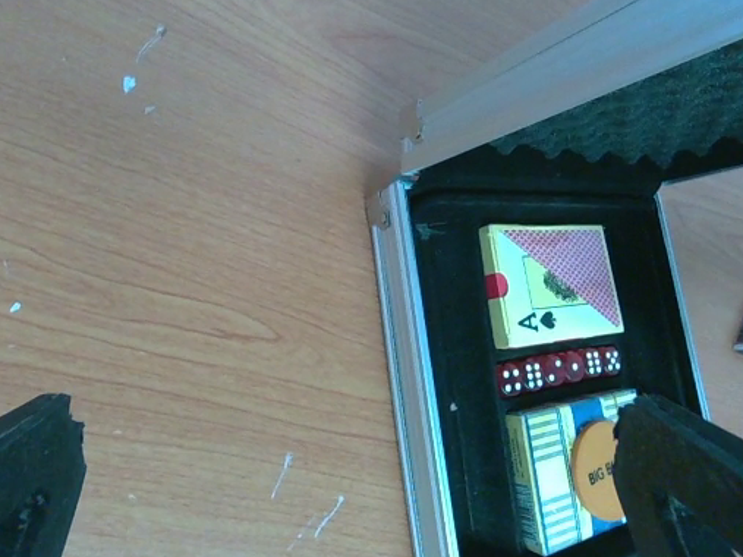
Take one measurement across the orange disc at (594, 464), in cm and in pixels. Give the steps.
Actual size: about 4.6 cm
Edges: (590, 423), (600, 518)
Size in the image = sqrt((600 - 590)^2 + (518 - 423)^2) = 96 px
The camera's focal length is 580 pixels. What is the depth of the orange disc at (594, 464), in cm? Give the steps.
Depth = focal length * actual size / size in the image = 580 * 4.6 / 96 = 27.8 cm
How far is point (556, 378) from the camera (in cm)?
31.0
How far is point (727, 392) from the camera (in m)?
0.41
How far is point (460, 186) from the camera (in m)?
0.29
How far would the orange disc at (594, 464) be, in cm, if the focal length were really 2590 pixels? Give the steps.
Depth = focal length * actual size / size in the image = 2590 * 4.6 / 96 = 124.1 cm
